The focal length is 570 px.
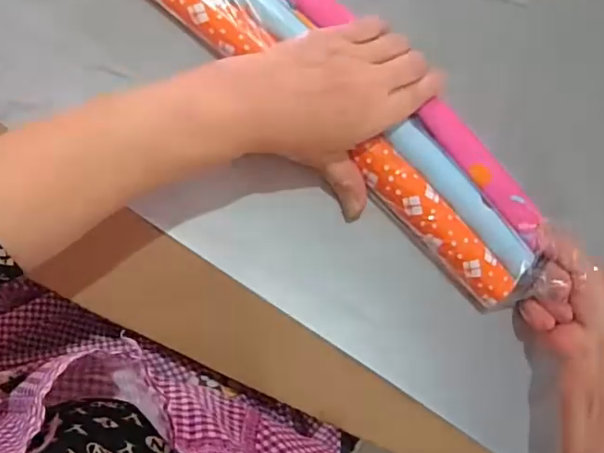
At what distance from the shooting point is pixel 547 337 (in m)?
0.41

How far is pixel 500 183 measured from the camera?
1.349 ft

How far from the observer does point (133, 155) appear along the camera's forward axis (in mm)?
285

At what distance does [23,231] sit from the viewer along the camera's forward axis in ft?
0.88

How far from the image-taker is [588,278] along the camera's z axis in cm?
38.1

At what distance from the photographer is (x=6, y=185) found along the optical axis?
0.26 meters

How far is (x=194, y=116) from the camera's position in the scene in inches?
11.82

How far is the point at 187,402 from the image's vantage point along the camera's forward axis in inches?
11.45
